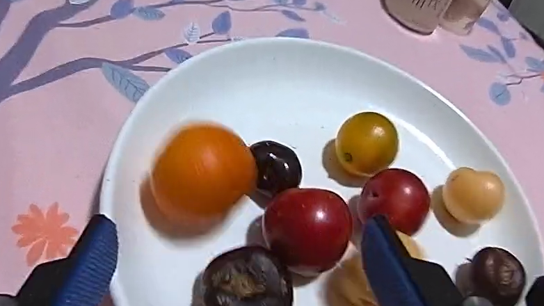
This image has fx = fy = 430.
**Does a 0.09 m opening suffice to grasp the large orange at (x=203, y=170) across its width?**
yes

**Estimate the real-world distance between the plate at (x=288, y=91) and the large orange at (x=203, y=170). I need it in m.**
0.110

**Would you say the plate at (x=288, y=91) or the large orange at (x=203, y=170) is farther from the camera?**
plate

